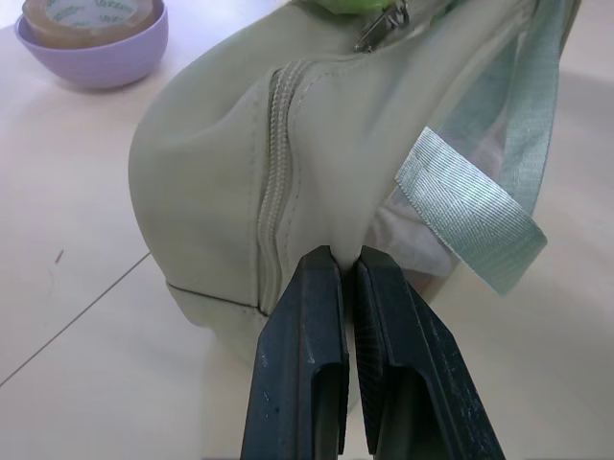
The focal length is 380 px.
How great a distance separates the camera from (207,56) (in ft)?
0.39

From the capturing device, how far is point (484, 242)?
0.11 meters

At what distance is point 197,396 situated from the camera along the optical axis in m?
0.20

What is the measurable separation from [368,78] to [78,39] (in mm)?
334

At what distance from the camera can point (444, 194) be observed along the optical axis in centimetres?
10.1

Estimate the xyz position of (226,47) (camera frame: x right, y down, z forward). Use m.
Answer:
(-0.026, -0.060, 0.121)

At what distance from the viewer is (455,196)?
0.330 feet

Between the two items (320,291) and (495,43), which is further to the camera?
(495,43)

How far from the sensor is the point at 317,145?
0.09m

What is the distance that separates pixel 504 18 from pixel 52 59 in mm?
363

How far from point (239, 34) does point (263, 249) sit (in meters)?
0.07

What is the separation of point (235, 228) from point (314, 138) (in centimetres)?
3.9

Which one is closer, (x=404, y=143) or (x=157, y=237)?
(x=404, y=143)

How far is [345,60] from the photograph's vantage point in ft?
0.32

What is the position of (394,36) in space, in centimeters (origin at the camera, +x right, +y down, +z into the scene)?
(2.8, -6.2, 11.9)

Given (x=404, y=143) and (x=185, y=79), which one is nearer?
(x=404, y=143)

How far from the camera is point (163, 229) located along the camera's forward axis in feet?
0.41
